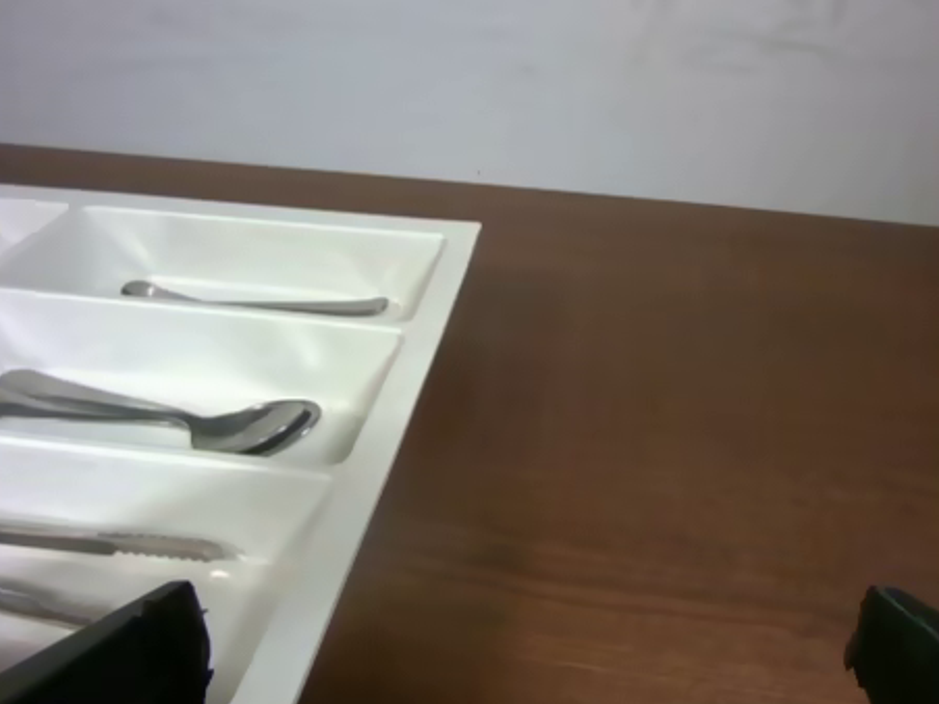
Q1. In the approach direction, what's the distance between the fingertips and the spoon at 258,428 in centimeters? Number only.
A1. 20.6

Q2. Side of the spoon at 258,428 with respect to the end effector: left or right?
A2. left

